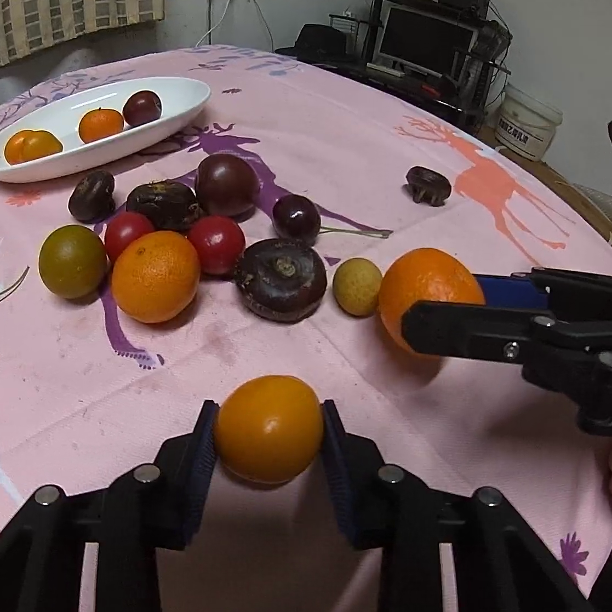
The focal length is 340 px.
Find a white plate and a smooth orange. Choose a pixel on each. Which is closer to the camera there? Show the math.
White plate: at (182, 96), depth ≈ 31.0 cm
Smooth orange: at (267, 425), depth ≈ 9.5 cm
Comparison: 9.5 < 31.0
Closer to the camera: smooth orange
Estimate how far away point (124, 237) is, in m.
0.155
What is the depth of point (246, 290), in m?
0.149
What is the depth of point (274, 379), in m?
0.108
